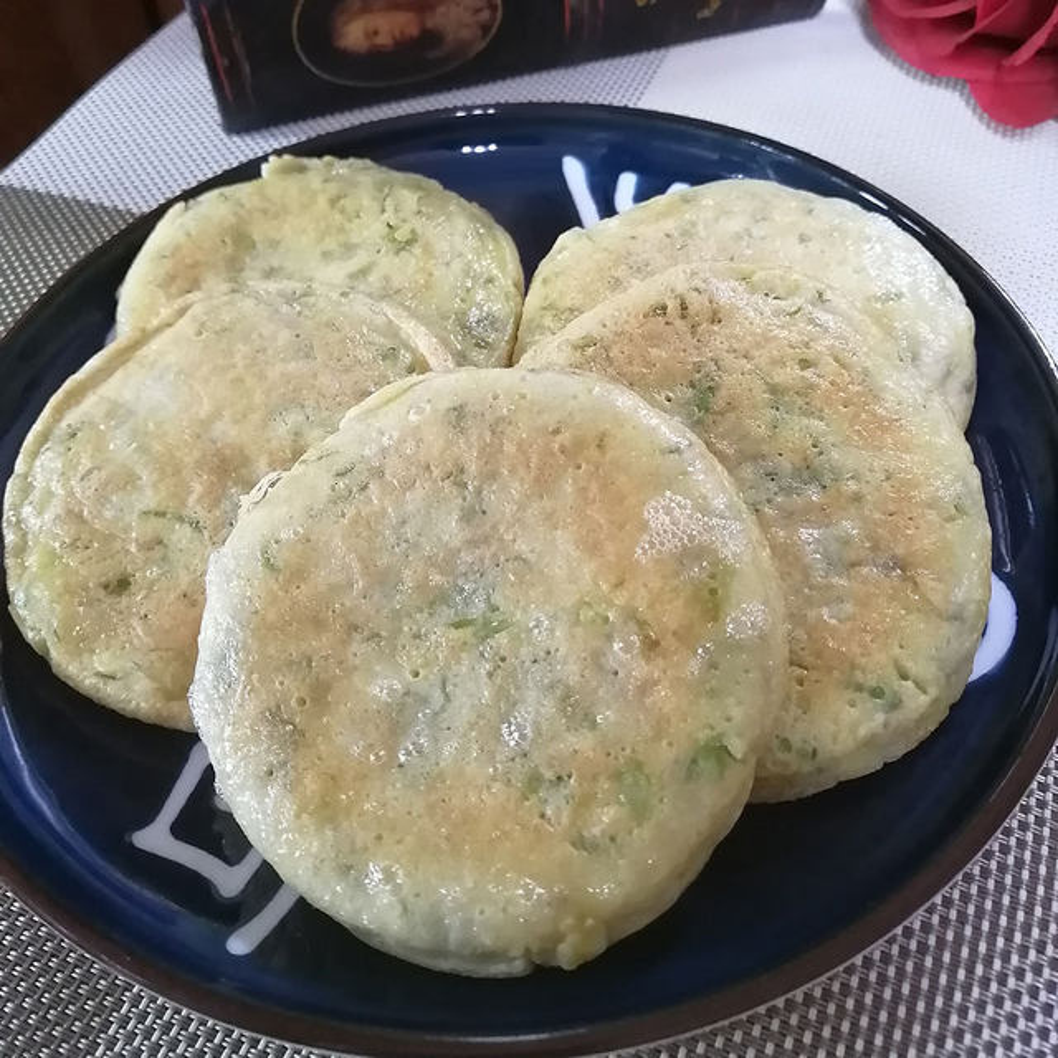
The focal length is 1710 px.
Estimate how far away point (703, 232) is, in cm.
36.6
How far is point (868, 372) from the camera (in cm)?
32.0
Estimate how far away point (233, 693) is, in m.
0.289
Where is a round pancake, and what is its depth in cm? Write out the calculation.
Location: (493, 668)
Edges: (369, 941), (617, 390)
Apparent span = sqrt((617 - 369)^2 + (941 - 390)^2) = 604 px
True span ≈ 10.0 cm
Distance = focal length * true span / apparent span = 1710 * 10.0 / 604 = 28.3 cm
